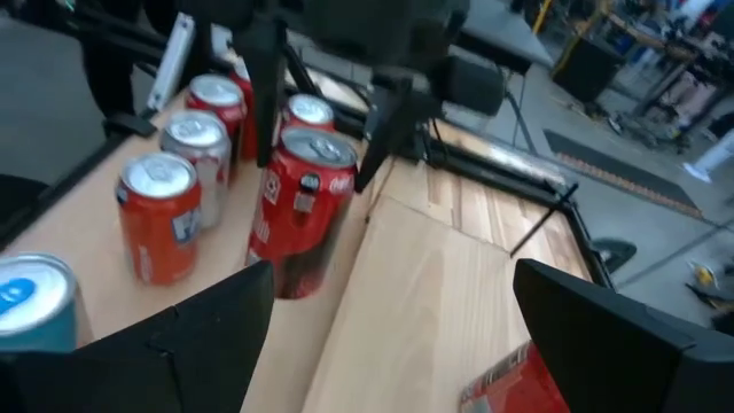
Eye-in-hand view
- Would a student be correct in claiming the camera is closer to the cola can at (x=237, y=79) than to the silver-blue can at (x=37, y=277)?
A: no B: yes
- A: no
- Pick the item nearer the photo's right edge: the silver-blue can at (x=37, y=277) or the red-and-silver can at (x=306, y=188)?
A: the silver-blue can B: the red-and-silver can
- B: the red-and-silver can
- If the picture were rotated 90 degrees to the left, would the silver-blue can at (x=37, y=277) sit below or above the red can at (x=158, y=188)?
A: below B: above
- A: below
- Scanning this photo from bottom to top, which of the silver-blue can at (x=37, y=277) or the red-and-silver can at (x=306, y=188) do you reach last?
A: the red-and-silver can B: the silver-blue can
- A: the red-and-silver can
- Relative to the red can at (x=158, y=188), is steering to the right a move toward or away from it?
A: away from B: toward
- A: away from
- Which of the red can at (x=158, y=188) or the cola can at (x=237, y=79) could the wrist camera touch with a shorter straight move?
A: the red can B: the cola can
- A: the red can
